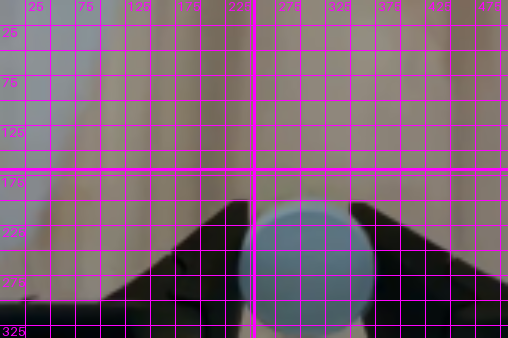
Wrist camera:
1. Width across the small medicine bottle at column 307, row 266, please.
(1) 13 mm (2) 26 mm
2
